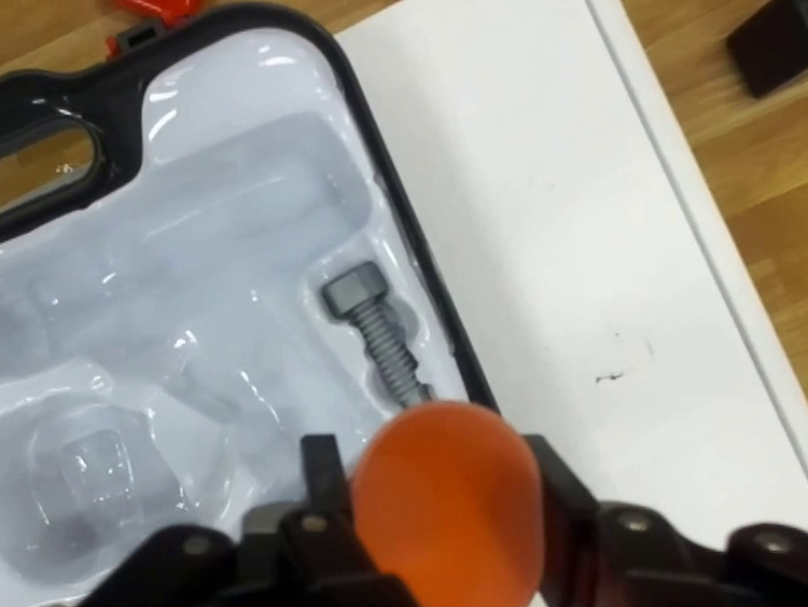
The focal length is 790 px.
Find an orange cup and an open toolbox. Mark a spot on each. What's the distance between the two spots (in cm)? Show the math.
Orange cup: at (446, 527), depth: about 15.3 cm
Open toolbox: at (156, 313), depth: about 29.6 cm
Difference in the image plane: about 9.7 cm
Depth difference = 29.6 - 15.3 = 14.3 cm
Straight-line distance = sqrt(difference in the image plane^2 + depth difference^2) = sqrt(9.7^2 + 14.3^2) = 17.3 cm
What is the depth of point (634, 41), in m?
0.296
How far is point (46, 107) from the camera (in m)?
0.266
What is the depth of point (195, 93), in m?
0.252
